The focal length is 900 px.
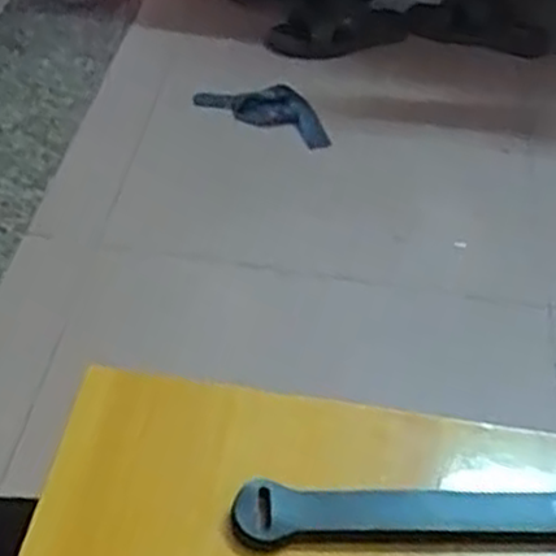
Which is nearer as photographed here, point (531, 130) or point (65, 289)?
point (65, 289)

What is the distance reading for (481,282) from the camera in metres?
1.296

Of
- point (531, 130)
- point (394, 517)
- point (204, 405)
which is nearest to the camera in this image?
point (394, 517)

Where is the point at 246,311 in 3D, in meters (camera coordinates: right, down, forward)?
(-0.049, 0.049, 1.371)

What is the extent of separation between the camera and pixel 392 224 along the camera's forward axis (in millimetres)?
1364

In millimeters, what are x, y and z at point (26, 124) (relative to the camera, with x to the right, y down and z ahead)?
(-406, -249, 1436)

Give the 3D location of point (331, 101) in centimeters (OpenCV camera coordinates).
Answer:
(9.1, -30.0, 152.2)

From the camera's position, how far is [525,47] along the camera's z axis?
1.702 meters

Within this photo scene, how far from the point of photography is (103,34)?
63.76 inches

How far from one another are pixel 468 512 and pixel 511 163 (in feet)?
3.831

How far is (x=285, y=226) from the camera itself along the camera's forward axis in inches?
54.81

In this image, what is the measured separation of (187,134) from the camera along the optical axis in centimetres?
149.3

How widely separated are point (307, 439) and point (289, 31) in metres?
1.386

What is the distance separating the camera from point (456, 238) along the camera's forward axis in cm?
132.5

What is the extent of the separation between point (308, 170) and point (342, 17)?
330 mm

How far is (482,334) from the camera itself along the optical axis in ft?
4.196

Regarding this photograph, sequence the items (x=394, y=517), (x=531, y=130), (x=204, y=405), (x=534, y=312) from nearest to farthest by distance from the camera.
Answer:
(x=394, y=517), (x=204, y=405), (x=534, y=312), (x=531, y=130)

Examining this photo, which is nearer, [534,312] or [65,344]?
[534,312]

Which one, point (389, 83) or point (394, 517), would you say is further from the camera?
point (389, 83)

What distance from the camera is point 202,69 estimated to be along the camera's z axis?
1.545 metres

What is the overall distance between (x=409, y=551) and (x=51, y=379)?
115.3 centimetres

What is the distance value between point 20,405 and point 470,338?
28.13 inches

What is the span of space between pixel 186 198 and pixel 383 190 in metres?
0.315
